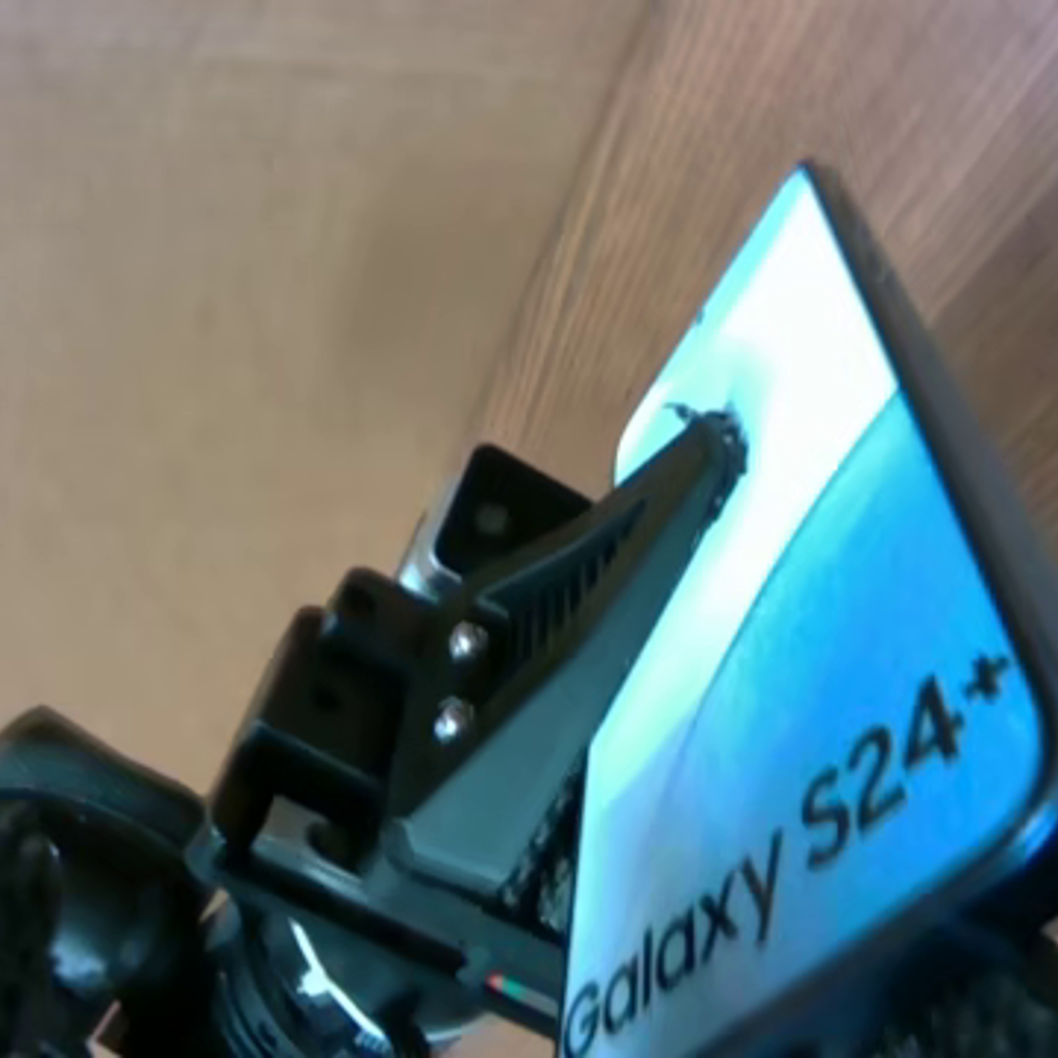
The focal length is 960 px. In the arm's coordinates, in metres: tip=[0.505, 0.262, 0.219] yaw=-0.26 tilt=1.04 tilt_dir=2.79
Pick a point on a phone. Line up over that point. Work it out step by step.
Phone: at (868, 750)
Going straight down, the gripper lands at: (697, 777)
Gap right in the picture ≈ 0.023 m
Gap up in the picture ≈ 0.018 m
Picture right, in the arm's axes = (cos(yaw), sin(yaw)) = (cos(-0.26), sin(-0.26)) = (0.966, -0.257)
Picture up, in the arm's axes = (-sin(yaw), cos(yaw)) = (0.257, 0.966)
Move = gap right · picture right + gap up · picture up = 0.023 · (0.966, -0.257) + 0.018 · (0.257, 0.966) = (0.027, 0.011) m
New position = tip + move = (0.505, 0.262) + (0.027, 0.011) = (0.532, 0.273) m
Distance to move = √(0.027² + 0.011²) = 0.029 m
Lined up already (within 0.02 m)? 0.029 ≥ 0.02, so no
